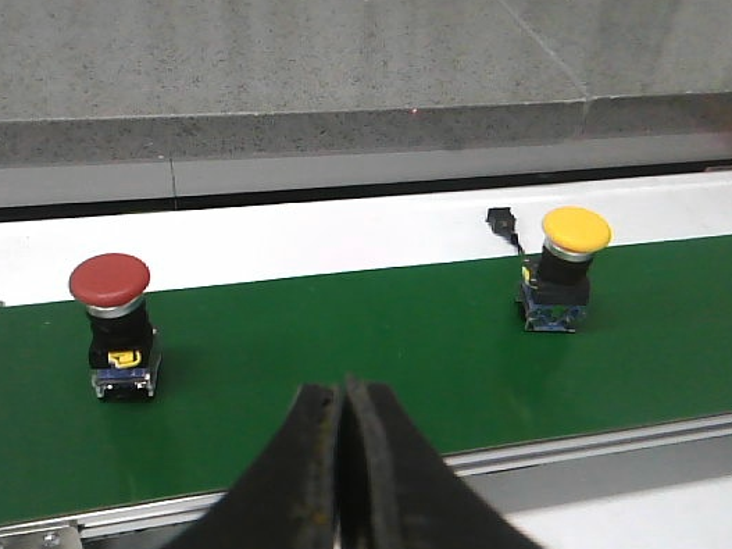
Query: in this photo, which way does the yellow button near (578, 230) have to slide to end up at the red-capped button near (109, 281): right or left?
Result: Left.
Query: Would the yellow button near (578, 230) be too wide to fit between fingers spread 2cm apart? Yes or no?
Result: Yes.
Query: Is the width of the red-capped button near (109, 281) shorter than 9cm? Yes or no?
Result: Yes.
